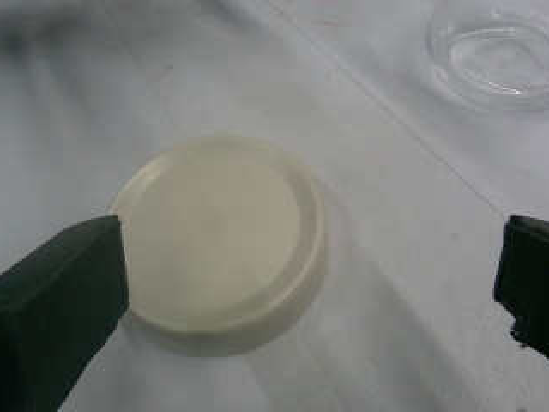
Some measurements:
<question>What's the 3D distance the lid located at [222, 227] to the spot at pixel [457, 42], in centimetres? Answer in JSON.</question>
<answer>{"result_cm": 17.2}</answer>
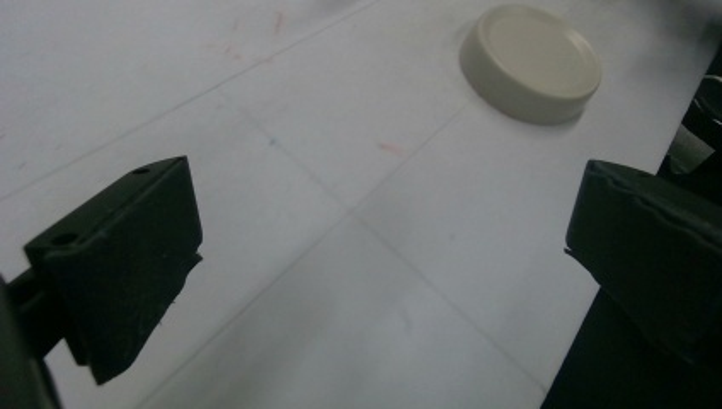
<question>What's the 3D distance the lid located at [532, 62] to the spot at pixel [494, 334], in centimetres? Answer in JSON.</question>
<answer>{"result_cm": 15.7}</answer>
